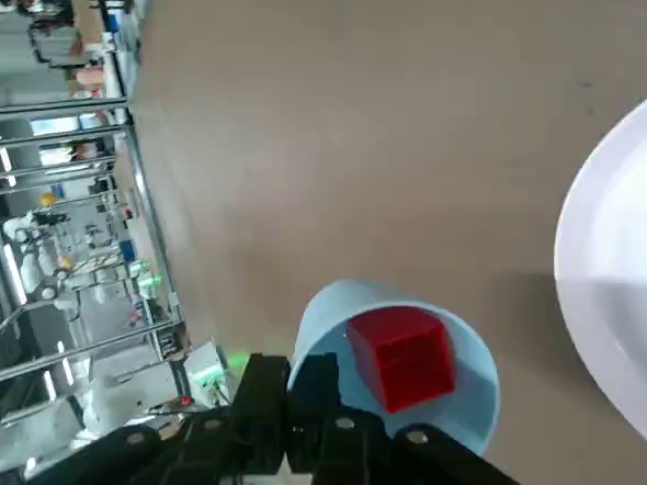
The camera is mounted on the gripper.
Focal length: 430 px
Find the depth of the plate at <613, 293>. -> 20.3 cm
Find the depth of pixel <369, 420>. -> 10.6 cm
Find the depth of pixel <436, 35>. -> 27.1 cm
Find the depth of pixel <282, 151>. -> 52.6 cm
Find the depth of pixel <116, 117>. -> 233.2 cm
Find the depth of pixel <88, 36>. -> 198.4 cm
